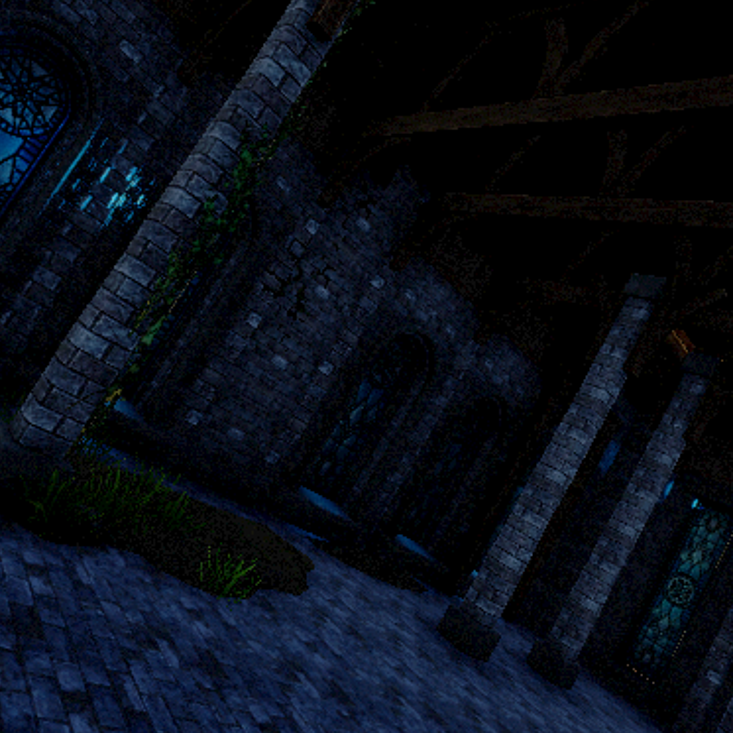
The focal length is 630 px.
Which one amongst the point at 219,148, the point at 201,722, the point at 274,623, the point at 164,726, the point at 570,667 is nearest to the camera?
the point at 164,726

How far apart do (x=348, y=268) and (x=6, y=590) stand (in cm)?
848

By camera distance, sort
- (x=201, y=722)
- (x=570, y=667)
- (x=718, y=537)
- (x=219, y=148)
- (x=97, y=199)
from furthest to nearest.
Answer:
1. (x=718, y=537)
2. (x=570, y=667)
3. (x=97, y=199)
4. (x=219, y=148)
5. (x=201, y=722)

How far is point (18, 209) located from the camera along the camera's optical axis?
27.6 ft

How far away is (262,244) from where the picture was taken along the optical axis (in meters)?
10.6

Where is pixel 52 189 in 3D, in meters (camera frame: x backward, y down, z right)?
(-8.39, -2.41, -4.26)

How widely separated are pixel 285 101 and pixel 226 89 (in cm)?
399

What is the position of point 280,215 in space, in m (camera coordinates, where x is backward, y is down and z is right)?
(-10.70, -2.61, -1.49)

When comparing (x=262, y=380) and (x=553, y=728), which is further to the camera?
(x=262, y=380)

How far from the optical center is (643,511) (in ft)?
42.0

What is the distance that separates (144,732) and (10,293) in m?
6.91

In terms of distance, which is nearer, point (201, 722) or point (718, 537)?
point (201, 722)

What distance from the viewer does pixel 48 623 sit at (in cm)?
419

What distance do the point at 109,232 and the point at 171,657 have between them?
21.5 feet

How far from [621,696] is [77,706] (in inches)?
624

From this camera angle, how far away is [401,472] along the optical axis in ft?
45.2

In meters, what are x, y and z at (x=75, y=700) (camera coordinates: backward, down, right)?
(-3.61, 1.90, -1.66)

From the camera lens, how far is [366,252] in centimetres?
1191

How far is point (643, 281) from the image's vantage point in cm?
1135

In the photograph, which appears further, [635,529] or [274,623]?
[635,529]

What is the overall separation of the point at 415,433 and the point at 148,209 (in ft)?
23.9

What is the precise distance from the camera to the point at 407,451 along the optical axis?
13.7 meters

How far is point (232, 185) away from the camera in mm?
6183
